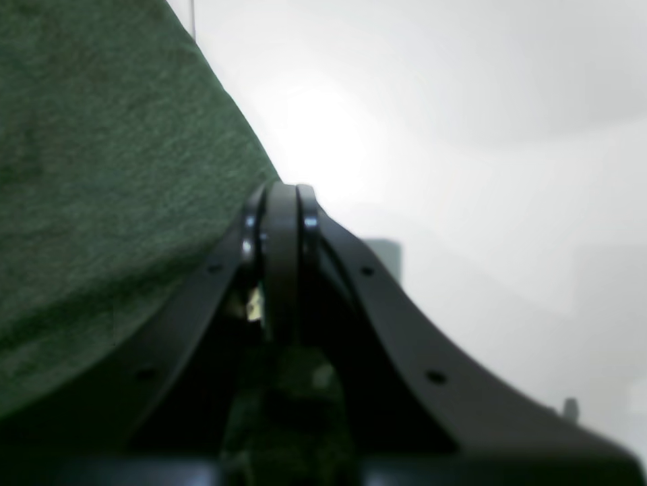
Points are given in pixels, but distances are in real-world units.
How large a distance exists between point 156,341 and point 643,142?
0.163 meters

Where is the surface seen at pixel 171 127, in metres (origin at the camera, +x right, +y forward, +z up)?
(-0.056, 0.132, 0.043)

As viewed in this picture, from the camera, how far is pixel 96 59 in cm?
13.2

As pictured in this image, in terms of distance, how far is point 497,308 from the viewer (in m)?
0.139

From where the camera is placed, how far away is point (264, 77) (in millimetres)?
135

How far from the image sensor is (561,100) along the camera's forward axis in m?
0.134

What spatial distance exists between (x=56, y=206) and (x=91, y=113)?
0.038m

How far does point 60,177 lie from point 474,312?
0.157 metres

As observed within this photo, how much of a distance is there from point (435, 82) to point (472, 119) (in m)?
0.018

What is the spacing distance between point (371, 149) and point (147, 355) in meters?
0.104

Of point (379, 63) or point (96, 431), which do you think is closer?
point (96, 431)

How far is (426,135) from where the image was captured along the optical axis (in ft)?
0.444

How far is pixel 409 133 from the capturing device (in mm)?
135

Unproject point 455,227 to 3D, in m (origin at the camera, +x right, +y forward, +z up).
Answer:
(0.047, 0.137, 0.006)

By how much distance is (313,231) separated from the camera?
9.7cm

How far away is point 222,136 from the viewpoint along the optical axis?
5.23 inches

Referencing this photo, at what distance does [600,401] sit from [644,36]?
12.6cm

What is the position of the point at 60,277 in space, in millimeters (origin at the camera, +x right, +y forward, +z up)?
(-92, 122, -12)

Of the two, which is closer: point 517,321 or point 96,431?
point 96,431

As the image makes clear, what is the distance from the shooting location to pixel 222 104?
0.133 m
